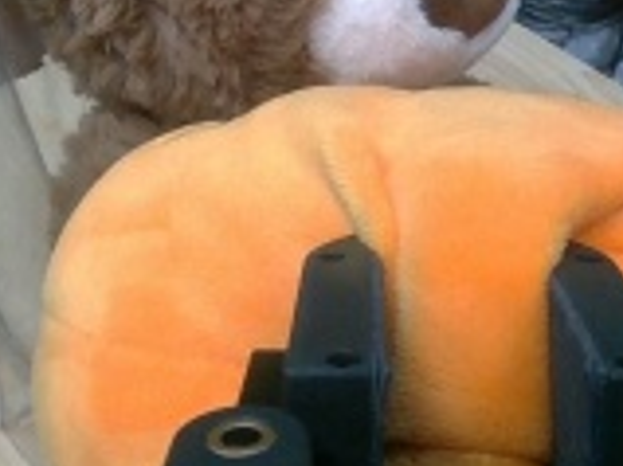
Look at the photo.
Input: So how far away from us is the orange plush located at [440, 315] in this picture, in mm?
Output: Approx. 101 mm
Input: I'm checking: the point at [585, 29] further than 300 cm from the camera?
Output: Nope
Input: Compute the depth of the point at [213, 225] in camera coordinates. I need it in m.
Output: Approx. 0.121 m
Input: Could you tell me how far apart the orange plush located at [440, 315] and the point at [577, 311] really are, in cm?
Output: Approx. 1.9 cm
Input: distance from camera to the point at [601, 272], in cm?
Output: Approx. 9.7 cm
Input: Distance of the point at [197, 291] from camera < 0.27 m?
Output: Yep
